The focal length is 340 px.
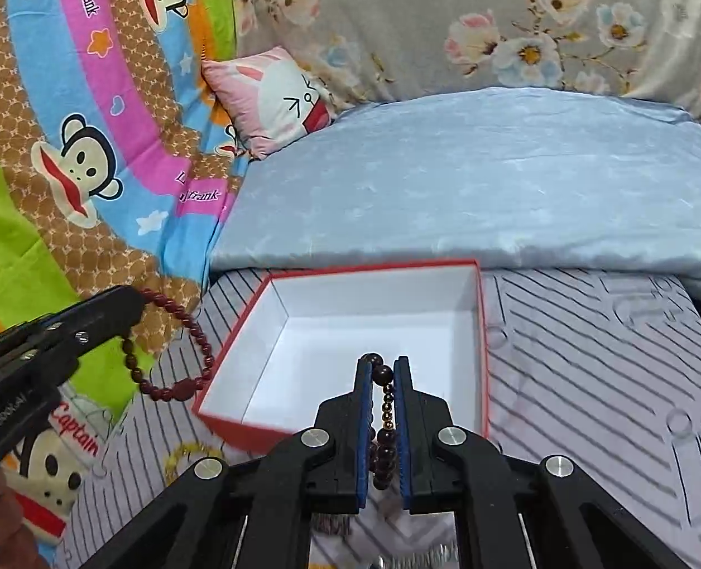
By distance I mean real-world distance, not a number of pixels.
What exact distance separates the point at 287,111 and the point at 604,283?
2.974 feet

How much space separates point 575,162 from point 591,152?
87 mm

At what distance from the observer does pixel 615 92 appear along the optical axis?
711 millimetres

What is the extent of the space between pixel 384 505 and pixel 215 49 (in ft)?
3.63

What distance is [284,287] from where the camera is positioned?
385mm

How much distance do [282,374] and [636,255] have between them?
422 millimetres

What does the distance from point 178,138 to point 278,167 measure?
0.847 feet

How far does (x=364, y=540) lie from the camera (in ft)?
0.65

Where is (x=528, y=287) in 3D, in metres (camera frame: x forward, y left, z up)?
(0.343, -0.193, -0.003)

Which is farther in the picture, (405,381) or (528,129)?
(528,129)

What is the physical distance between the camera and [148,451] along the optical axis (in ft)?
0.98

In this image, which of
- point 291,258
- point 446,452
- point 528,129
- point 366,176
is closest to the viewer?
point 446,452

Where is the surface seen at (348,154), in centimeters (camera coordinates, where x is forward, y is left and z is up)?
(72.8, 0.8, 28.6)

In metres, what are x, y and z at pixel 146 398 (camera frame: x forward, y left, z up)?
(0.360, 0.257, -0.139)

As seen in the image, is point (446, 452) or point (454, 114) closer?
point (446, 452)

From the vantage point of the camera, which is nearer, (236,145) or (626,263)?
(626,263)

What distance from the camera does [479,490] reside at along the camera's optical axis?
0.178ft

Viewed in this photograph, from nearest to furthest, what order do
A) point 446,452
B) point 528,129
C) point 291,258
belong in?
point 446,452, point 291,258, point 528,129

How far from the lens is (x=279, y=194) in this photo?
2.102ft

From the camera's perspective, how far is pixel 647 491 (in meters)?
0.14

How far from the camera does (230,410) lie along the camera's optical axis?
0.30m

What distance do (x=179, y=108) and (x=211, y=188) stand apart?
260 millimetres

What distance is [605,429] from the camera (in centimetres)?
20.0
